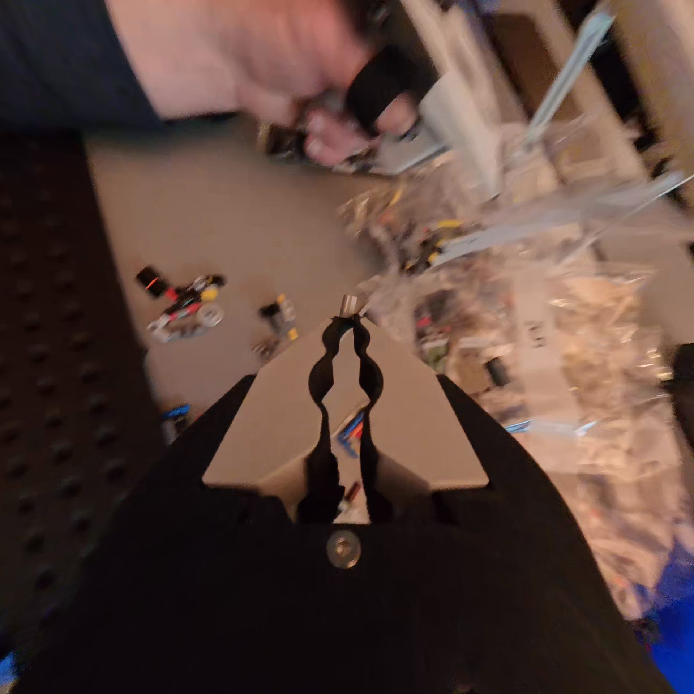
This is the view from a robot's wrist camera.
* **point <176, 14>-to-point <368, 505> depth gap:** 7.7 centimeters.
* **point <119, 458> depth value:** 18.7 centimeters.
* **deeper of point <16, 159> and point <46, 597>:** Point <16, 159>.
* **closer to camera (point <660, 467> vs point <20, 83>):** Point <20, 83>.
